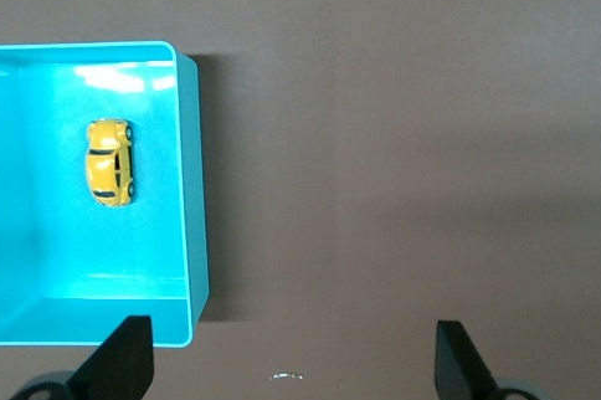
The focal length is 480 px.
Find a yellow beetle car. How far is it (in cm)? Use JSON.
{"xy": [111, 179], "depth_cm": 56.1}
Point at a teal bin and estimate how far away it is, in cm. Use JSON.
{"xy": [63, 265], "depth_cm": 61.7}
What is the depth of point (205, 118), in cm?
58.2
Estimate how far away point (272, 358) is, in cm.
62.4
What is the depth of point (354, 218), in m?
0.59
